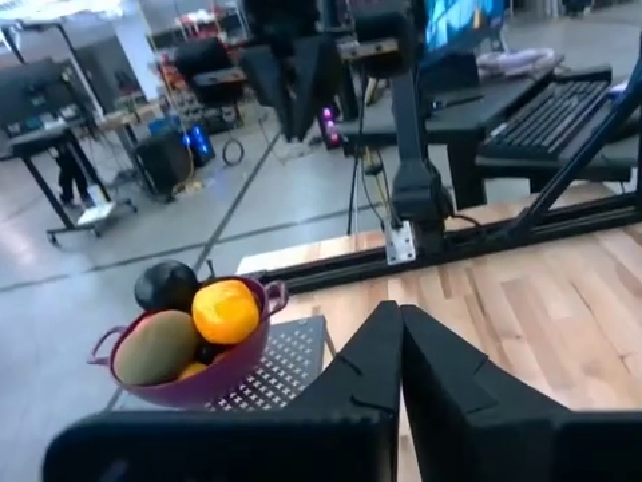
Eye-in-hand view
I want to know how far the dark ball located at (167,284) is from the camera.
42.0cm
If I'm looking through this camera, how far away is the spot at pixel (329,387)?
6.4cm
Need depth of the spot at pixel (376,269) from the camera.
75.5cm
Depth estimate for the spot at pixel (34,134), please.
365.8cm
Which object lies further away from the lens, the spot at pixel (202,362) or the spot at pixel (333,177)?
The spot at pixel (333,177)
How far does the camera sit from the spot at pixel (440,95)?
112.5cm
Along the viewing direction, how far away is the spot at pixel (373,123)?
109.4cm
